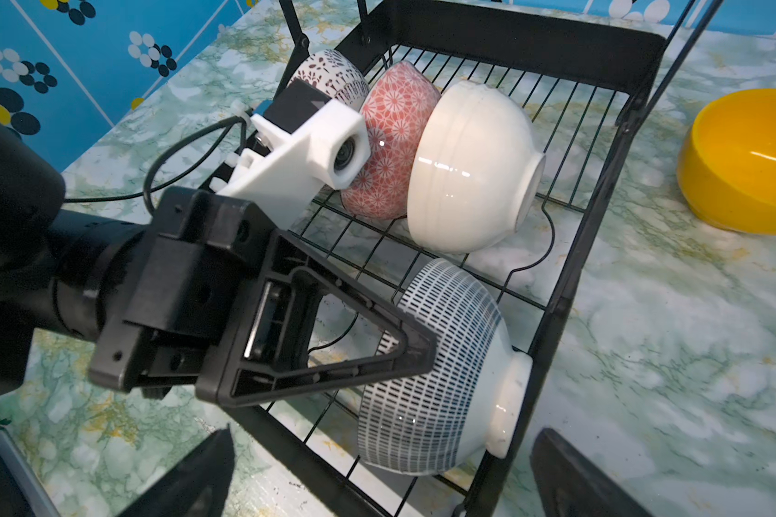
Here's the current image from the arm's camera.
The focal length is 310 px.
gripper to the dish rack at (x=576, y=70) move?? left right up down fwd back
Report lengths in cm.
Right: 20.1 cm; up: 11.7 cm; forward: 30.3 cm.
